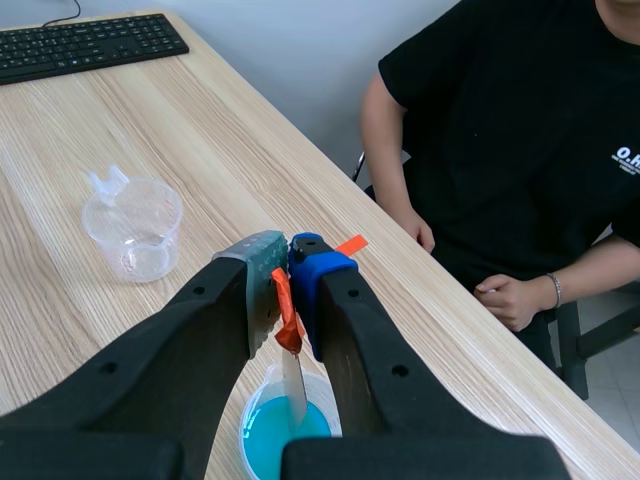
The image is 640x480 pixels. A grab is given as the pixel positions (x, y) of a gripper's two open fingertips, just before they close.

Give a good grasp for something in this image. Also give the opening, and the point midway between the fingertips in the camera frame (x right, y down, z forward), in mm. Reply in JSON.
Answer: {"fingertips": [[83, 270], [121, 234]], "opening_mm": 52, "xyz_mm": [-224, 14, 390]}

